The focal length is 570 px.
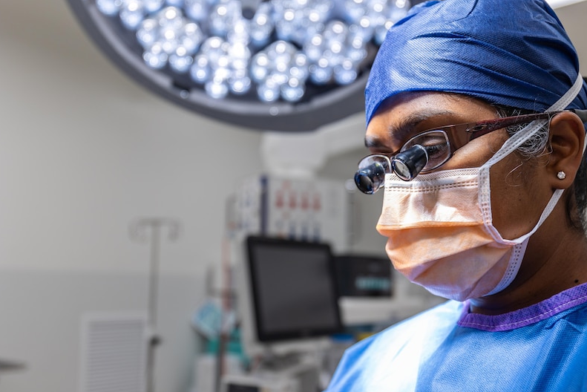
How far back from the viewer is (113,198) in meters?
4.04

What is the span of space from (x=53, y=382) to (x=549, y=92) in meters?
3.76

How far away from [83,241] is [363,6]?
3.30 meters

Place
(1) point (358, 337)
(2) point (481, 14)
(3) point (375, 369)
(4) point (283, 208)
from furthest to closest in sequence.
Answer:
(4) point (283, 208)
(1) point (358, 337)
(3) point (375, 369)
(2) point (481, 14)

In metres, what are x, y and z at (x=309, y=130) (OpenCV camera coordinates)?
(0.03, -0.13, 1.16)

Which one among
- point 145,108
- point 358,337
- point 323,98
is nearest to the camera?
point 323,98

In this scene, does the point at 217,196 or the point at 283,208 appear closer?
the point at 283,208

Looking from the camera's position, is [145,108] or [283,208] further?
[145,108]

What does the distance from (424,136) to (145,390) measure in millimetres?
3708

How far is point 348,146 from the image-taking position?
382 centimetres

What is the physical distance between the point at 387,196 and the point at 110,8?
588 mm

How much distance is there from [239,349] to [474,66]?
10.7 feet

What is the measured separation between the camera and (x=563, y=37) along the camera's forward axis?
0.78 metres

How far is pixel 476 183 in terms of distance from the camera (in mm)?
733

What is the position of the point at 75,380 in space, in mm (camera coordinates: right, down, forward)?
(-1454, 1229, 3782)

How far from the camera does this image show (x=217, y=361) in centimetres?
268

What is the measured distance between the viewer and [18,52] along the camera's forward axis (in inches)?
146

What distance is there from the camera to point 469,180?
737mm

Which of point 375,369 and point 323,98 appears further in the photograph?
point 323,98

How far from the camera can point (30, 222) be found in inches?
143

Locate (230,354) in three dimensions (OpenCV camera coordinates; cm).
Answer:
(-41, 103, 367)

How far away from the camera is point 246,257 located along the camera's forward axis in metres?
2.05

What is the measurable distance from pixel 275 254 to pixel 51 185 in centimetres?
222
